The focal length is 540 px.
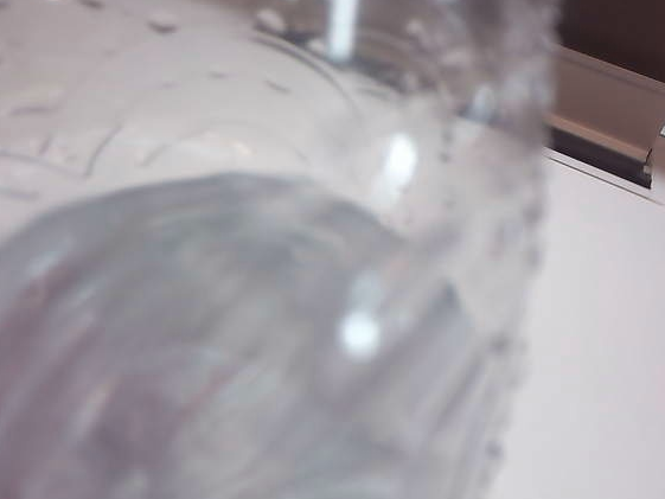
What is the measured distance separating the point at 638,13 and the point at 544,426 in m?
0.407

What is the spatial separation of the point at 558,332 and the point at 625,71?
30.7 centimetres

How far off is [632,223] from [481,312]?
17.3 centimetres

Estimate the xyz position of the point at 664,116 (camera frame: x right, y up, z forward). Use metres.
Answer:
(0.285, 0.114, 0.461)

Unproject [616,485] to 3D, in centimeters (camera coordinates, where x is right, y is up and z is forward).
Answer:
(10.8, -8.9, 20.4)

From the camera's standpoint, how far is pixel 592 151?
449mm

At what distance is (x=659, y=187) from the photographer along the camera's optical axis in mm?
422

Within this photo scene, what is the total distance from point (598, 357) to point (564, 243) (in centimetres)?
9.2

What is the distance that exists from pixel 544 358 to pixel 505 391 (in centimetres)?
3.3

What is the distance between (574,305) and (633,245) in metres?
0.095

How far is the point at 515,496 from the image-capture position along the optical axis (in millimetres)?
191

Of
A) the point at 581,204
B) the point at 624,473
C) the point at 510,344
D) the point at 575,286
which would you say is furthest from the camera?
the point at 581,204

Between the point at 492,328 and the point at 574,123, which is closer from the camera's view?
the point at 492,328

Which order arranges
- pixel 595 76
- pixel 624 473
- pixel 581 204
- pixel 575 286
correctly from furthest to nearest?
pixel 595 76 → pixel 581 204 → pixel 575 286 → pixel 624 473

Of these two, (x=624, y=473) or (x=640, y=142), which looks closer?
(x=624, y=473)

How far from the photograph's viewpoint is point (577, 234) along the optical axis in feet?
1.117

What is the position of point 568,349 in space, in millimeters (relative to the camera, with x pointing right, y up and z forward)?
(112, -47, 256)

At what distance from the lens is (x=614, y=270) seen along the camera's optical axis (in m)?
0.317

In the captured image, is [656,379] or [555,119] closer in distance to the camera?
[656,379]

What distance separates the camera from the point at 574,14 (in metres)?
0.482

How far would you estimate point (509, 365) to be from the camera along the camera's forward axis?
0.239 metres

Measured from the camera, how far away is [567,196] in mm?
377

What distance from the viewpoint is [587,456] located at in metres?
0.211
